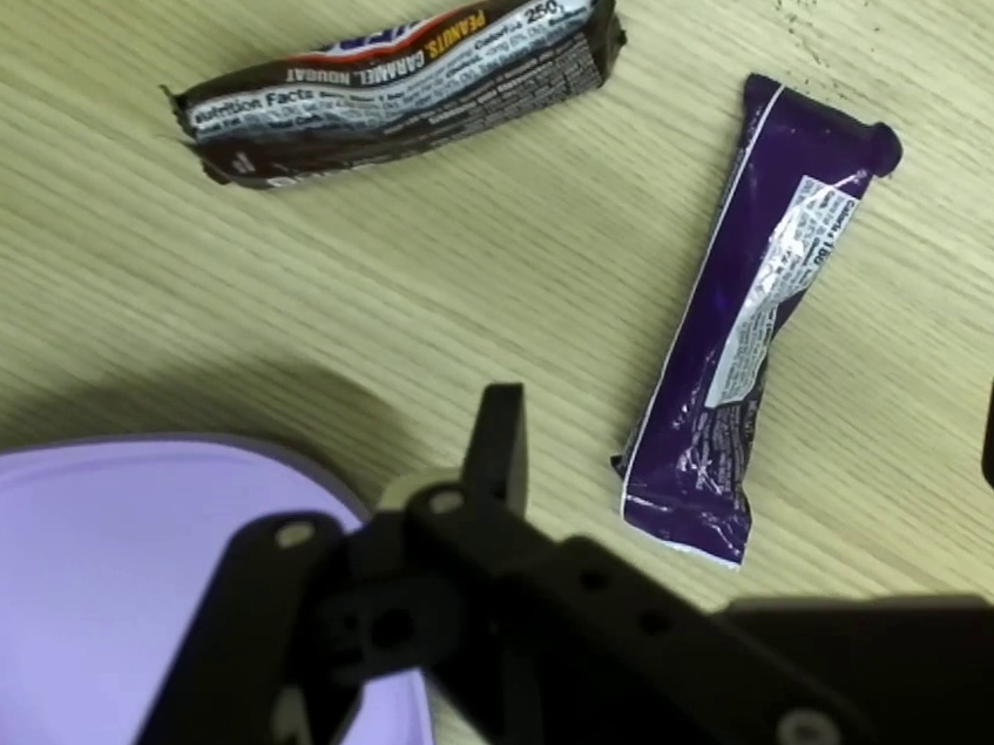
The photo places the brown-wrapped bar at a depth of 235 mm.
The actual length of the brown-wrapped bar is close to 121 mm.
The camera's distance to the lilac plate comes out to 298 mm.
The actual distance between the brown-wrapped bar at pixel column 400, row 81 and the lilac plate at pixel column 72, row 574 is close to 211 mm.
